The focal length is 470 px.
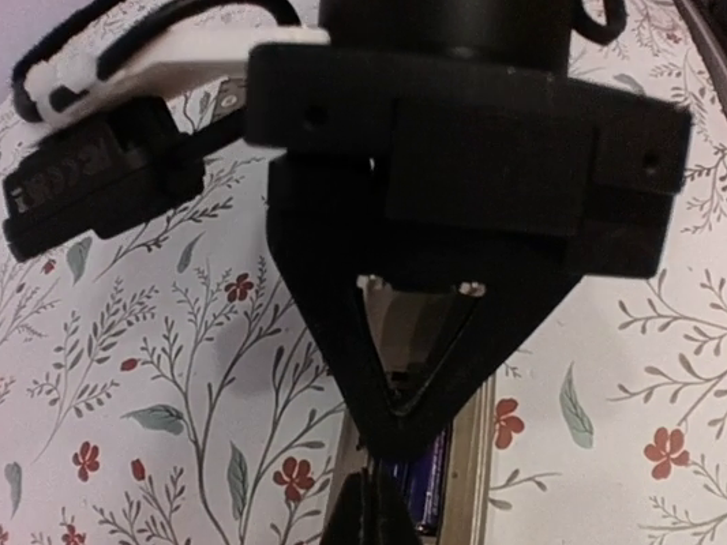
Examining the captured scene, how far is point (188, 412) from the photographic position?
6.80 inches

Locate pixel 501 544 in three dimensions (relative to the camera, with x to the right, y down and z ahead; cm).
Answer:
(4.4, 8.8, 12.8)

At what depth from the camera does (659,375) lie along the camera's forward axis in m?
0.15

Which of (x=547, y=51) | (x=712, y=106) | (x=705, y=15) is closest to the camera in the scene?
(x=547, y=51)

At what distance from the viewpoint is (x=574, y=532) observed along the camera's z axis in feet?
0.41

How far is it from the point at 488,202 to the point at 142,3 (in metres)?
0.63

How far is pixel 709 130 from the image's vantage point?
20.7 cm

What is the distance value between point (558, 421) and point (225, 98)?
0.28 m

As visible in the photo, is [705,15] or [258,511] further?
[705,15]

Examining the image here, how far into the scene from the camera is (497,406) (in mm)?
154

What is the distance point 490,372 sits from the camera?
0.11 metres

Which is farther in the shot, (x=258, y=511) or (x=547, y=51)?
(x=258, y=511)

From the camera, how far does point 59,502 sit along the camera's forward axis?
15.5 centimetres

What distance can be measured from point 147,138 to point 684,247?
206mm

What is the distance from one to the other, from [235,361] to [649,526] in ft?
0.55

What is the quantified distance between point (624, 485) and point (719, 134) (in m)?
0.20

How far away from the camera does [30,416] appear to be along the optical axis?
181 mm

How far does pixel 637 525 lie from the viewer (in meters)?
0.12

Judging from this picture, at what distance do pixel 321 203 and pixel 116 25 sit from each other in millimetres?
561

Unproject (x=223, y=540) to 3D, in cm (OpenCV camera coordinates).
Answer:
(-5.0, 9.5, 14.2)

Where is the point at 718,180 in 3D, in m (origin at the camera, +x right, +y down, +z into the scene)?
(0.182, -0.046, 0.188)

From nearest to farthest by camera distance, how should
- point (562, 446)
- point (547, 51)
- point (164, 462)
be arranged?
1. point (547, 51)
2. point (562, 446)
3. point (164, 462)

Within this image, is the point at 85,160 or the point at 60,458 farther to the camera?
the point at 60,458
